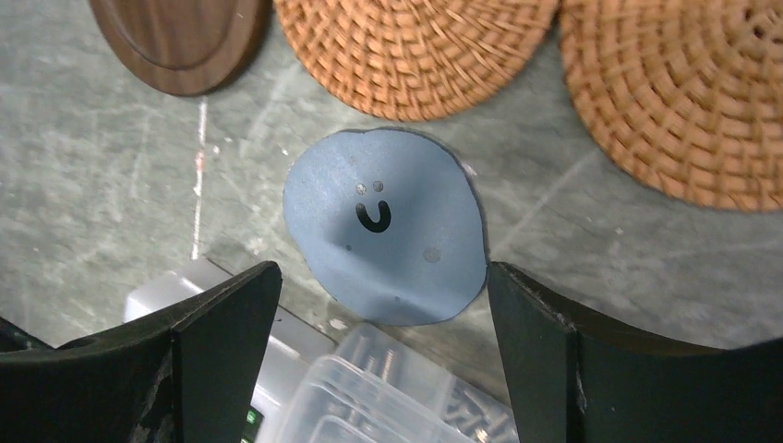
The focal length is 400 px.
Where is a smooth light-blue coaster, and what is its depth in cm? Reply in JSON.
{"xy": [381, 212], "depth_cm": 15.9}
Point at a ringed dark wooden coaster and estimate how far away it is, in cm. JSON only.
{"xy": [186, 41], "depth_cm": 15.9}
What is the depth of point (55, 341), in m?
0.282
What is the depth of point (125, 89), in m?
0.186
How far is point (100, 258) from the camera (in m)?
0.234
